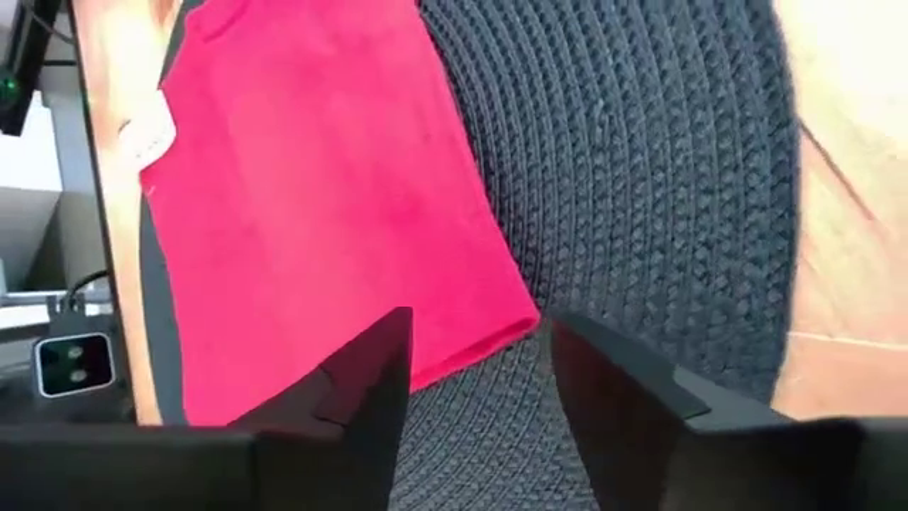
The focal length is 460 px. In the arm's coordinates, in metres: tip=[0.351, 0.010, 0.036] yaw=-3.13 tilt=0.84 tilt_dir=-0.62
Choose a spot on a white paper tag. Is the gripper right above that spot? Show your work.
White paper tag: pixel (149, 129)
Where the gripper would land: (547, 330)
Error right in the image ~ -0.275 m
Error up in the image ~ 0.118 m
Image right, in the arm's axes = (cos(yaw), sin(yaw)) = (cos(-3.13), sin(-3.13)) = (-1.000, -0.012)
Image up, in the arm's axes = (-sin(yaw), cos(yaw)) = (0.012, -1.000)
Move = error right * image right + error up * image up = -0.275 * (-1.000, -0.012) + 0.118 * (0.012, -1.000) = (0.276, -0.115) m
Target = tip + move = (0.351, 0.010) + (0.276, -0.115) = (0.627, -0.105) m
Length of the move = sqrt(0.276**2 + (-0.115)**2) = 0.299 m
Lined up (within 0.02 m)? 0.299 >= 0.02, so no
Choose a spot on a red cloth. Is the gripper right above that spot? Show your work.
Red cloth: pixel (327, 224)
Where the gripper would land: (547, 330)
Error right in the image ~ -0.095 m
Error up in the image ~ 0.038 m
Image right, in the arm's axes = (cos(yaw), sin(yaw)) = (cos(-3.13), sin(-3.13)) = (-1.000, -0.012)
Image up, in the arm's axes = (-sin(yaw), cos(yaw)) = (0.012, -1.000)
Move = error right * image right + error up * image up = -0.095 * (-1.000, -0.012) + 0.038 * (0.012, -1.000) = (0.095, -0.037) m
Target = tip + move = (0.351, 0.010) + (0.095, -0.037) = (0.446, -0.027) m
Length of the move = sqrt(0.095**2 + (-0.037)**2) = 0.102 m
Lined up (within 0.02 m)? 0.102 >= 0.02, so no
